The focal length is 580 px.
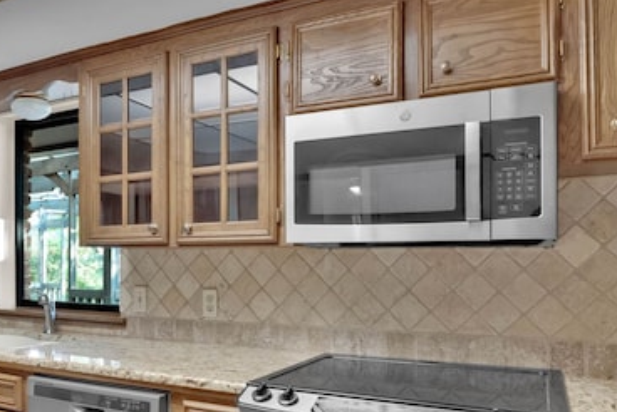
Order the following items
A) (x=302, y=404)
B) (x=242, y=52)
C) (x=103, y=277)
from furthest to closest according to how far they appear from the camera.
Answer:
(x=103, y=277)
(x=242, y=52)
(x=302, y=404)

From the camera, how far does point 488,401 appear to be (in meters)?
1.55

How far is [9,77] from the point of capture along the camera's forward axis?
2.65 meters

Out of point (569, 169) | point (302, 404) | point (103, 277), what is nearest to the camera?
point (302, 404)

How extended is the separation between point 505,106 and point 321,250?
0.86m

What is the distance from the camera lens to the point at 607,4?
1.70 meters

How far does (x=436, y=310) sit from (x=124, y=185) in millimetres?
1298

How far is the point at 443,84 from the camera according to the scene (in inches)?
72.0

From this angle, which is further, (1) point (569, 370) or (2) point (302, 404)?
(1) point (569, 370)

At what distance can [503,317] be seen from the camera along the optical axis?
1996 millimetres

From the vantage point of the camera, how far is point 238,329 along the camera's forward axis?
2.36 m

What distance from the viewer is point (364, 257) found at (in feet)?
7.16

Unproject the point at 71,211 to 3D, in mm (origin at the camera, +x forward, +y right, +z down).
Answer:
(3102, -1325, 30)

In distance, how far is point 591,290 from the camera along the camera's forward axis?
1914 mm

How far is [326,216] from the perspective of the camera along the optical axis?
187 centimetres

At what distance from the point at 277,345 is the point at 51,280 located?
60.8 inches

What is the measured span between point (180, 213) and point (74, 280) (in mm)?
1191

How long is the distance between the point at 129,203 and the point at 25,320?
1.22 meters

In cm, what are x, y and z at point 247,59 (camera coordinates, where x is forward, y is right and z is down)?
(212, -23, -52)

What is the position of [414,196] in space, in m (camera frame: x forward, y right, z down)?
(1.78, 0.31, -0.02)

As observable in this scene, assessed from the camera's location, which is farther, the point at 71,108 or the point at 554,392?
the point at 71,108

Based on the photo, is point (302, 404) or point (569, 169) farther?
point (569, 169)

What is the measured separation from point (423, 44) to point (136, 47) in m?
1.14
